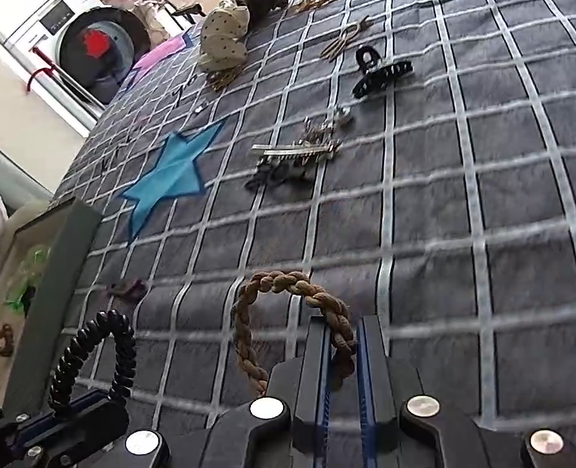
Point [332, 324] is how far from the camera?
Answer:
11.7 centimetres.
Point [58, 170] is how far from the camera?
Answer:
120.1 centimetres.
Point [347, 57] is how far from the camera?
Answer:
29.2 centimetres.
Point [534, 412] is how far from the camera?
Answer:
11.0 centimetres.
Point [506, 138] is how far from the camera?
Answer:
17.5 centimetres.
Point [73, 61] is how far from the camera?
Answer:
153.3 centimetres.
How far back from the lens is point [429, 267]?
Answer:
16.4 centimetres.
Tell me how far it is between point [58, 170] and point [506, 138].
Answer:
137.0 centimetres.
